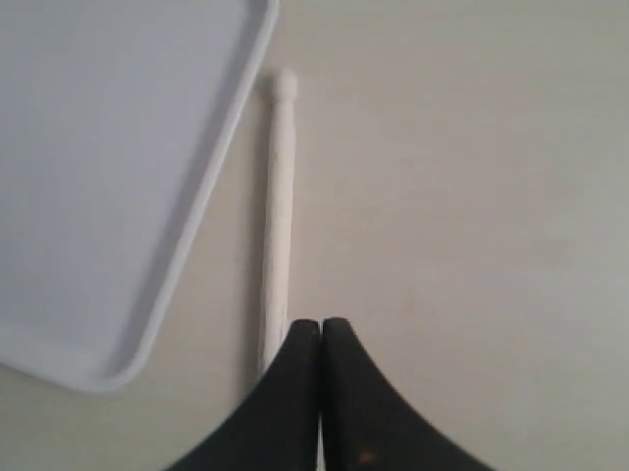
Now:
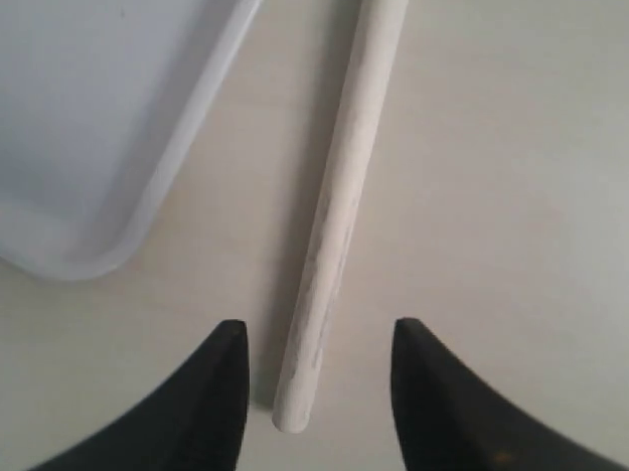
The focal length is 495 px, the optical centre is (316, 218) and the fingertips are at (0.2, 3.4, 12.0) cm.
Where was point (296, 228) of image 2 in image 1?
[249, 332]
